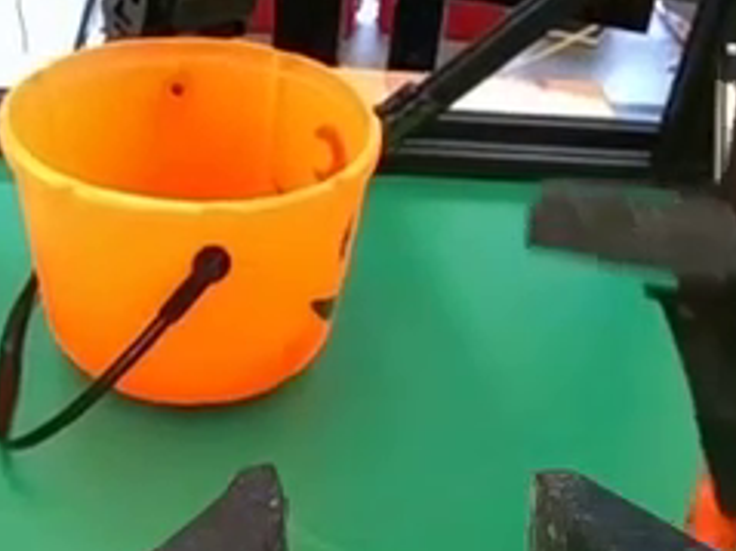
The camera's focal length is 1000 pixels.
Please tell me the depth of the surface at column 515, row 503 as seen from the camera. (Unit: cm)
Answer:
47 cm from the camera.
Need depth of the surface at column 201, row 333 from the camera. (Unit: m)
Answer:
About 0.45 m from the camera.
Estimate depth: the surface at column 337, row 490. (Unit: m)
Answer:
Around 0.46 m.
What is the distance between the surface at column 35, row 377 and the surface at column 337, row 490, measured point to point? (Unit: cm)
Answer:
Just about 17 cm.
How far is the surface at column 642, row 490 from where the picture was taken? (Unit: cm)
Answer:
49 cm, roughly.
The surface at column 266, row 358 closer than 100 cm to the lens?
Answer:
yes
